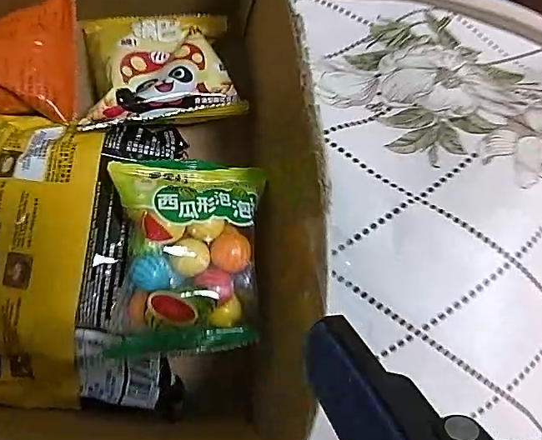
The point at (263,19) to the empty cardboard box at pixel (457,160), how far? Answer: Empty cardboard box not visible.
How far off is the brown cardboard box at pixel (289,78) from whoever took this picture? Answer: 20.9 cm.
